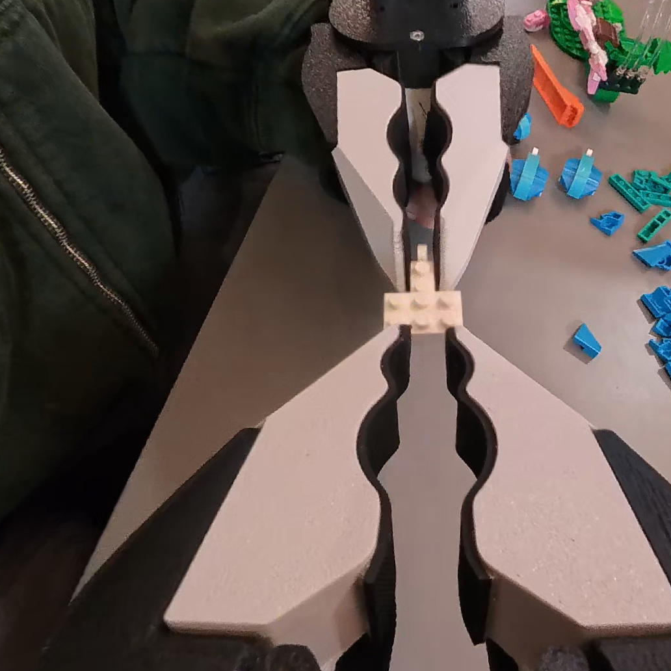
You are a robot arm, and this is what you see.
Input: What's the as-the-crow-flies distance from the white plate seen at (407,308) to the partly built flower model seen at (603,23)?
(1) 13.7cm
(2) 29.0cm
Output: (2)
Input: Camera-wise, the partly built flower model seen at (603,23) or the white plate seen at (407,308), which is closer?
(1) the white plate
(2) the partly built flower model
Output: (1)
Input: Tell me: the spot at (540,249) or the spot at (107,548), which is nearer the camera?
(1) the spot at (540,249)
(2) the spot at (107,548)
Output: (2)
Input: Is the spot at (628,654) more distant from the camera than 9cm?
(1) Yes
(2) No
Output: (2)
Input: is the spot at (575,201) closer than 20cm to the camera
(1) Yes
(2) No
Output: (2)
Input: depth from camera for the spot at (63,399)
(1) 14.6cm
(2) 3.4cm
(3) 30.1cm
(4) 7.1cm
Output: (3)
Input: The spot at (63,399) from the spot at (628,654), distance?
(1) 13.8cm
(2) 65.8cm
(3) 6.3cm
(4) 30.1cm
Output: (4)
Input: Along the viewing direction, how far away is the spot at (8,34)?
(1) 24.7cm
(2) 43.2cm
Output: (1)
